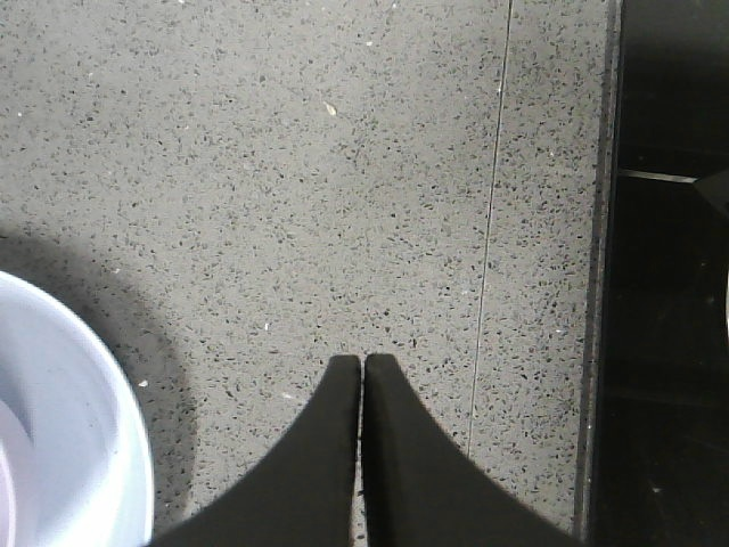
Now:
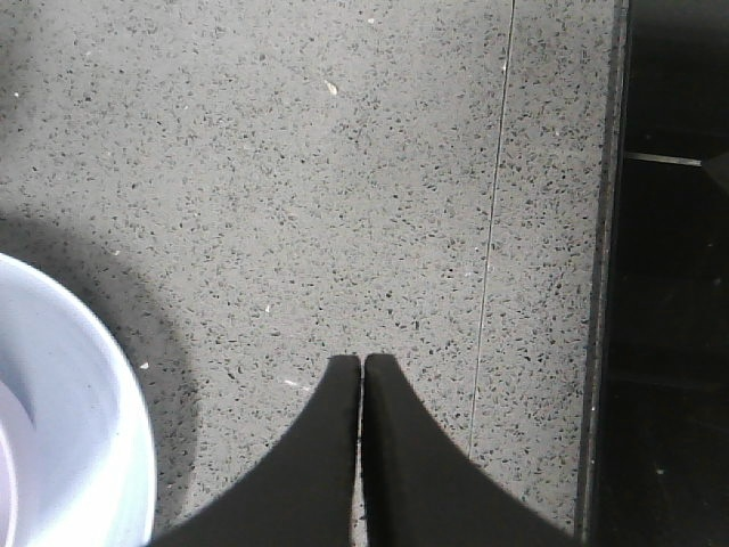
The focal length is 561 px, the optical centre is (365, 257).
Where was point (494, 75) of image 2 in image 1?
[490, 97]
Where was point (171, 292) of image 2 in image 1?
[170, 310]
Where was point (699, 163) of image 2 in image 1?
[693, 181]
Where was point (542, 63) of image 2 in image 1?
[536, 85]
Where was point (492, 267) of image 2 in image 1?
[489, 285]
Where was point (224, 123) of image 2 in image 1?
[225, 143]
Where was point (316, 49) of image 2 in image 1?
[315, 71]
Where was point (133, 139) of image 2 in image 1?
[135, 158]
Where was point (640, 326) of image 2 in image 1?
[635, 344]
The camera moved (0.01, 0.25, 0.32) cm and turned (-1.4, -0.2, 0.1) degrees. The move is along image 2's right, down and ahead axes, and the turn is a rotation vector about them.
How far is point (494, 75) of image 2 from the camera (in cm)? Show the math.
In image 1: (490, 97)
Lens distortion: small
Corrected for the turn = (490, 97) rotated by (1.4, 0.2, -0.1) degrees = (493, 82)
Disparity in y = 82 − 75 = 7 px, too small to triangulate
Depth by eye ≈ 30.2 cm
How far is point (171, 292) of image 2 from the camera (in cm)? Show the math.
In image 1: (170, 310)
Lens distortion: small
Corrected for the turn = (170, 310) rotated by (1.4, 0.2, -0.1) degrees = (173, 296)
Disparity in y = 296 − 292 = 4 px, too small to triangulate
Depth by eye ≈ 28.8 cm
